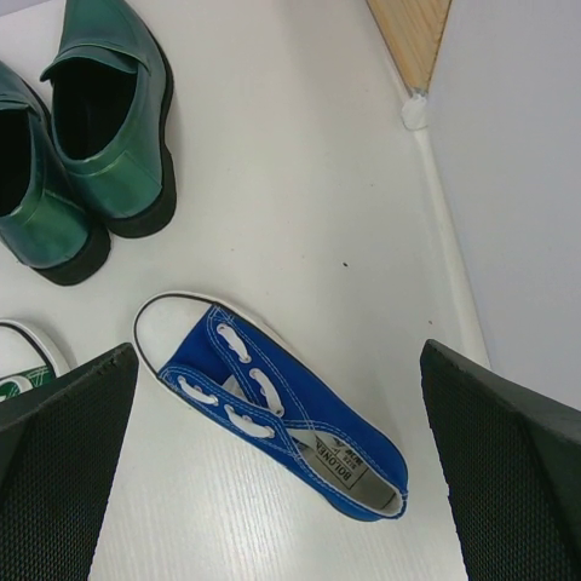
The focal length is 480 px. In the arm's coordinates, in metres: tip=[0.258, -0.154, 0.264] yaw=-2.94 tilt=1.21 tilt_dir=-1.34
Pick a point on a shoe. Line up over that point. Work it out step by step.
Shoe: pixel (218, 357)
Where the gripper would land: (306, 408)
Error right in the picture ≈ -0.067 m
Error up in the picture ≈ 0.040 m
Picture right, in the arm's axes = (cos(yaw), sin(yaw)) = (cos(-2.94), sin(-2.94)) = (-0.980, -0.200)
Picture up, in the arm's axes = (-sin(yaw), cos(yaw)) = (0.200, -0.980)
Move = error right * picture right + error up * picture up = -0.067 * (-0.980, -0.200) + 0.040 * (0.200, -0.980) = (0.074, -0.026) m
Goal = tip + move = (0.258, -0.154) + (0.074, -0.026) = (0.332, -0.180) m
Length of the move = sqrt(0.074^2 + (-0.026)^2) = 0.078 m
Lined up to begin with (within 0.02 m)? 0.078 >= 0.02, so no
